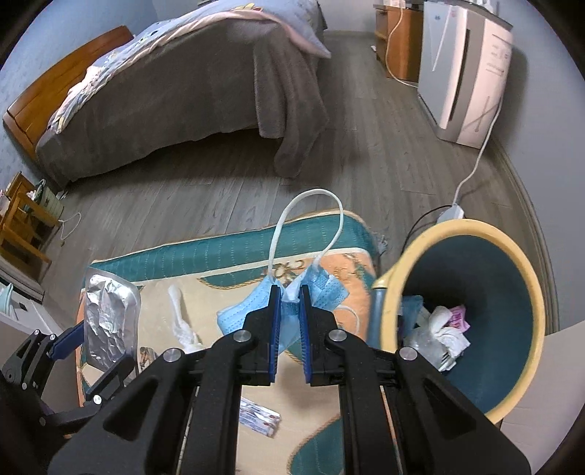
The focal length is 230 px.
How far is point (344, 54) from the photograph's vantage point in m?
1.314

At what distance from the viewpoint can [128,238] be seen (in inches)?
26.26

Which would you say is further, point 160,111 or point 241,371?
point 160,111

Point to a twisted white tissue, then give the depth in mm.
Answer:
(183, 322), 236 mm

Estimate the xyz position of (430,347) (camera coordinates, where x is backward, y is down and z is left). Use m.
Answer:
(-0.284, 0.178, -0.231)

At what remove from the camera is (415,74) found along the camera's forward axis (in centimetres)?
92.9

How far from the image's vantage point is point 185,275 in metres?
0.279

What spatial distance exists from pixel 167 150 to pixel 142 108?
34.8 cm

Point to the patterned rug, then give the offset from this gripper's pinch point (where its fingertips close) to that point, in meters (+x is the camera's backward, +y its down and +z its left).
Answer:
(227, 252), offset (-0.150, -0.019, 0.080)

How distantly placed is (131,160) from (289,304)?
103.4 centimetres

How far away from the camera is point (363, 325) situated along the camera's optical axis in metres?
0.215

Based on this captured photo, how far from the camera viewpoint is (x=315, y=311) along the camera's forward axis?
9.5 centimetres

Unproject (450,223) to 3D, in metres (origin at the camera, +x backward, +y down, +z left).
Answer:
(-0.224, -0.020, -0.197)

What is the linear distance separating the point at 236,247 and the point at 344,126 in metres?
0.720

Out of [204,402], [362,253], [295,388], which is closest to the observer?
[204,402]

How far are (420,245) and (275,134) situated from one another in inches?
18.11

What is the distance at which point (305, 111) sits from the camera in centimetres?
58.0

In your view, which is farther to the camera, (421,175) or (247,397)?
(421,175)

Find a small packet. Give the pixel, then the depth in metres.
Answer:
[258, 420], 0.176 metres

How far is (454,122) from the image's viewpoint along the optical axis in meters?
0.591

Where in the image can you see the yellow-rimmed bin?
(519, 252)

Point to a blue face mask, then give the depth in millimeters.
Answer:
(238, 314), 127 millimeters
